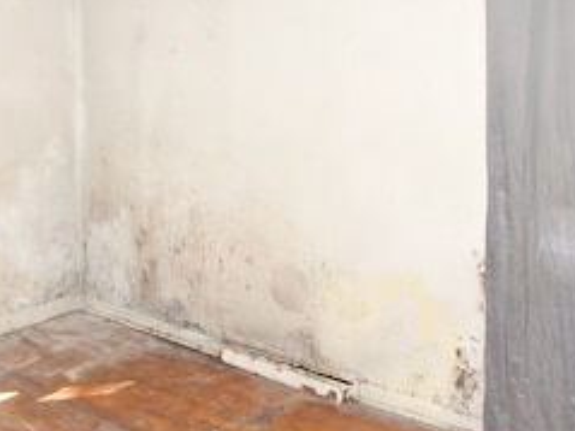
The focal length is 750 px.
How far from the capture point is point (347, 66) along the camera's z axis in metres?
3.60

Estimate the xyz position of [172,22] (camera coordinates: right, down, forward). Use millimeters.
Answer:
(-669, -1108, 4205)

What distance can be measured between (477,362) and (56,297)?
2633mm

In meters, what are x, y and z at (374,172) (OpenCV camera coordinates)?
(0.39, -0.21, 3.60)

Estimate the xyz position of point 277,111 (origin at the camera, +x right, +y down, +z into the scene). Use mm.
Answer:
(-61, -541, 3878)

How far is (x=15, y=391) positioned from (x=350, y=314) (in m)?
1.70

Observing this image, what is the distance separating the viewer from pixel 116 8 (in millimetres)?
4431

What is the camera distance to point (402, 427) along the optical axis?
355 cm

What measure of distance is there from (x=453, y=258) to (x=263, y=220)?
1050mm

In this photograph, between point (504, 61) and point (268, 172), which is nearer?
point (504, 61)

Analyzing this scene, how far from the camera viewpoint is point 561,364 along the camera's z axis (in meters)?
3.15

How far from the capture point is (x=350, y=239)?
373 centimetres

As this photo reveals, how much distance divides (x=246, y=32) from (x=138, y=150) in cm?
105

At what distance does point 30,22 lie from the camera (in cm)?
434

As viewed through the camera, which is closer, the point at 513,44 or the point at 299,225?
the point at 513,44

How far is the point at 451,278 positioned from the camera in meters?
3.45

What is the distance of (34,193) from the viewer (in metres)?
4.50

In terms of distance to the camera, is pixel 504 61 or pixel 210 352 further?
pixel 210 352

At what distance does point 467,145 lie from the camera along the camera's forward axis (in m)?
3.33

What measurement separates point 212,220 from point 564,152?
1.92 metres

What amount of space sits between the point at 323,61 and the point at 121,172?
62.2 inches
